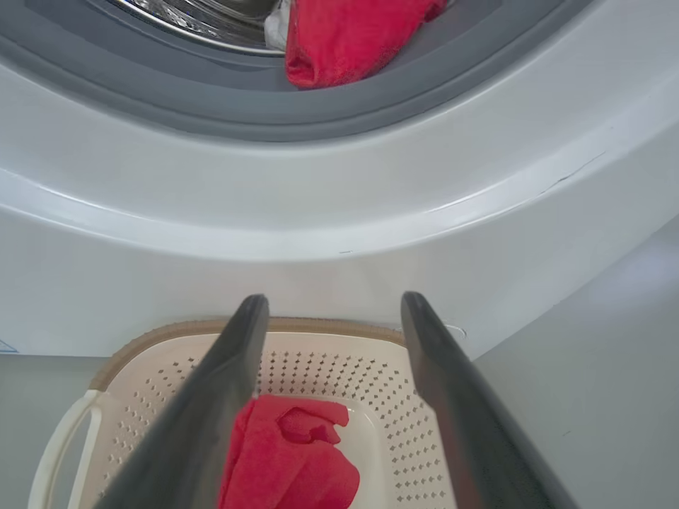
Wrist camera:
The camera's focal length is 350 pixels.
Between the spot at column 528, row 342 and the spot at column 173, row 189, the object deeper in the scene is the spot at column 528, row 342.
The estimated depth of the spot at column 482, row 225 from the camera is 242 millimetres.
The spot at column 59, row 305 appears at a camera distance of 276 millimetres.
